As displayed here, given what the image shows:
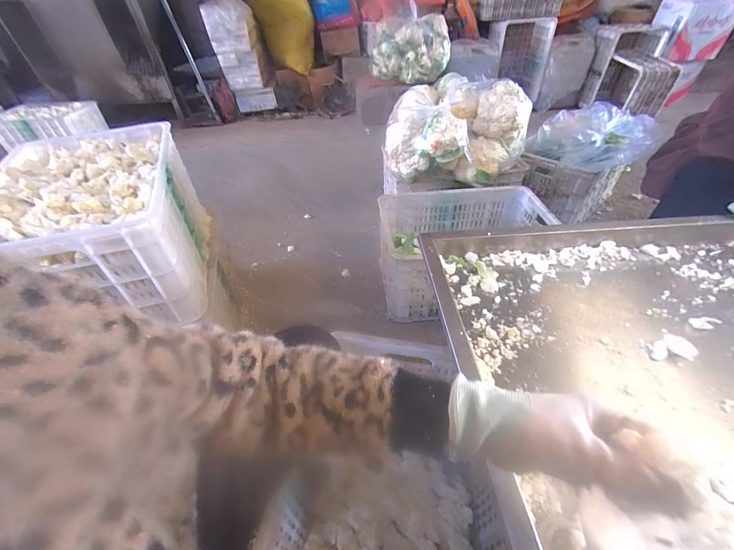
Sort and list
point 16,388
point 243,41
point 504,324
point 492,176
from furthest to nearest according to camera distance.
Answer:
point 243,41, point 492,176, point 504,324, point 16,388

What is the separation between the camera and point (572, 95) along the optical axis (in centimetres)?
204.2

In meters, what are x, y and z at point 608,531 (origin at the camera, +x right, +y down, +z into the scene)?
(0.137, 0.146, 0.187)

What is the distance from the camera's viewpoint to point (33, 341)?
140 mm

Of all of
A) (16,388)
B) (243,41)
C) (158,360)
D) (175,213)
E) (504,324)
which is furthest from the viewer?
(243,41)

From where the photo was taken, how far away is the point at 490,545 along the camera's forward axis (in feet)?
1.87

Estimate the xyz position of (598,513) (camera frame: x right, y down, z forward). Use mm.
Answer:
(136, 140, 193)

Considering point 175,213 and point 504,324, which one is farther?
point 175,213

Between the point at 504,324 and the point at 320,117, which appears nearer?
the point at 504,324

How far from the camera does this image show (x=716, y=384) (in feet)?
1.44

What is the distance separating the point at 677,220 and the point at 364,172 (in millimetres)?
1349

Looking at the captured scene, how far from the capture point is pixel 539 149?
133.4 centimetres

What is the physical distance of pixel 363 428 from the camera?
0.925 ft

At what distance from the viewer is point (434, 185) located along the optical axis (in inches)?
46.52

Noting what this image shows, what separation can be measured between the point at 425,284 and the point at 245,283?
66.1cm

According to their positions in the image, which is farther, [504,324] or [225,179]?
[225,179]

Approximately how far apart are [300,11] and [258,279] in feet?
4.72

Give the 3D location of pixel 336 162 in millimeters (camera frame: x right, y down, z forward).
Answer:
(-174, -641, 1863)

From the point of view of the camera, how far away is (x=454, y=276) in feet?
2.02

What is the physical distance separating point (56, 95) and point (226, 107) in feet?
2.71

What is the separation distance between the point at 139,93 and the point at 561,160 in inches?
83.51

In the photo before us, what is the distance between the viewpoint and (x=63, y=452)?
135 mm

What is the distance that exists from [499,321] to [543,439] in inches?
12.67
